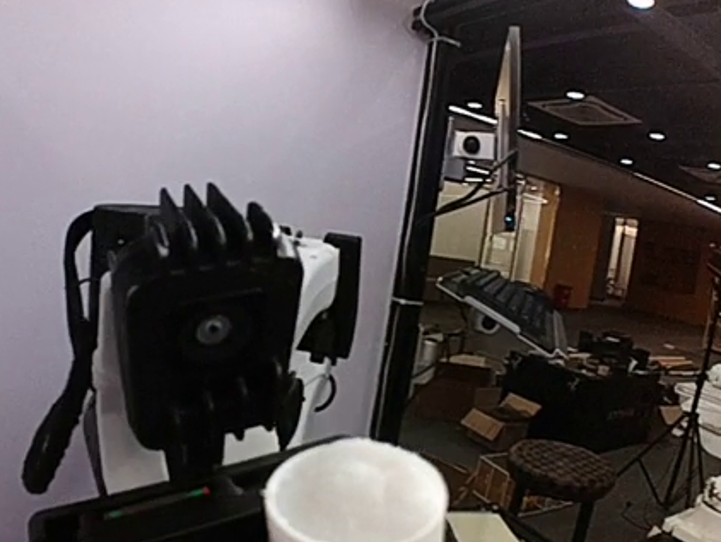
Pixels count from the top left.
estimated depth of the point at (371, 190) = 73.0 centimetres
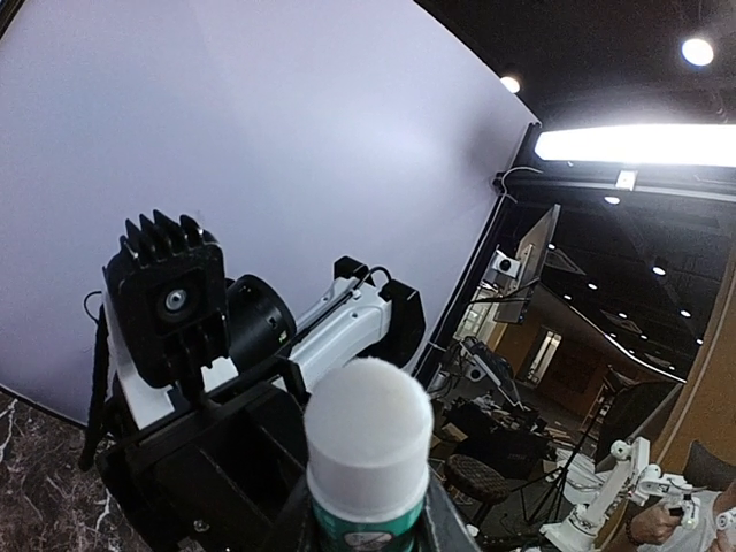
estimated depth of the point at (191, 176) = 56.7 centimetres
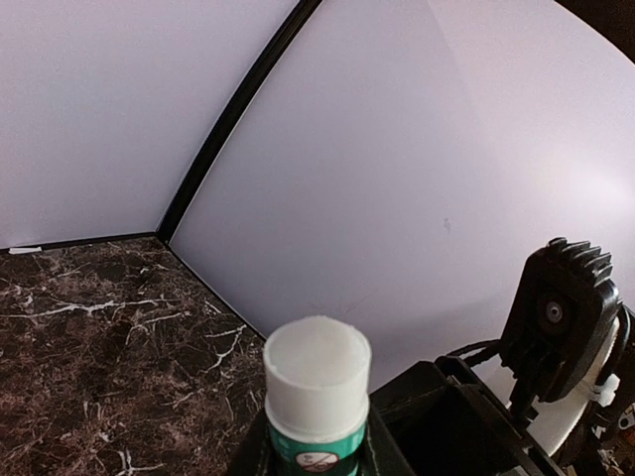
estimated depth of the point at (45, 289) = 39.9 centimetres
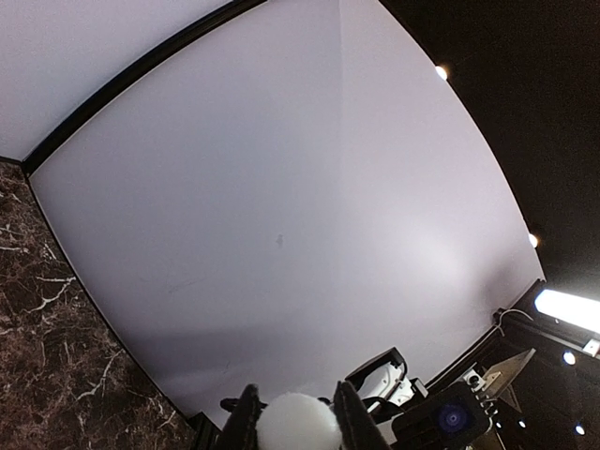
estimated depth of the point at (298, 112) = 65.6 centimetres
